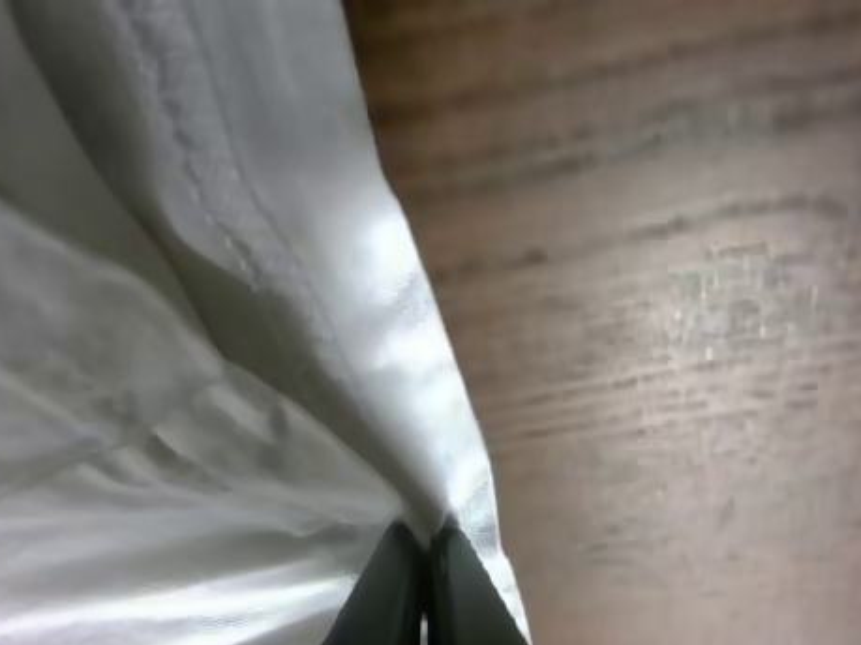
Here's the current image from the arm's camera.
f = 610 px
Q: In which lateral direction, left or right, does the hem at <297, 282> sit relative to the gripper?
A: left
